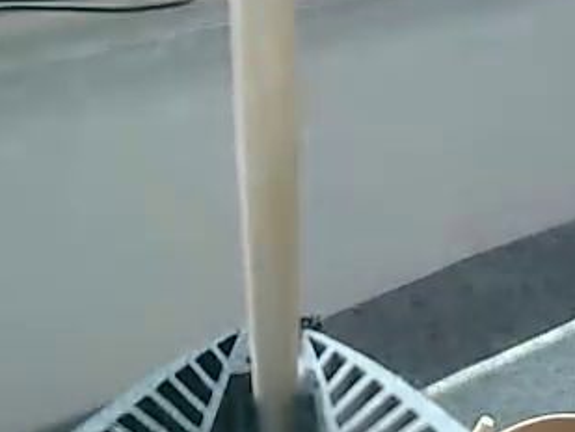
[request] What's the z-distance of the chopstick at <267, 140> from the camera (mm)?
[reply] Close to 108 mm.
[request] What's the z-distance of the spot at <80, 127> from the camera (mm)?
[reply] Close to 441 mm.
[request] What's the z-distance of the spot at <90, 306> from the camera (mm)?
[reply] Close to 498 mm.
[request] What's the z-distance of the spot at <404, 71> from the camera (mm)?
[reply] Close to 523 mm.
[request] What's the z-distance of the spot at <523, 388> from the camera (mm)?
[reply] Close to 522 mm.
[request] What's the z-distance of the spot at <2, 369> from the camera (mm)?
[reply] Close to 488 mm.
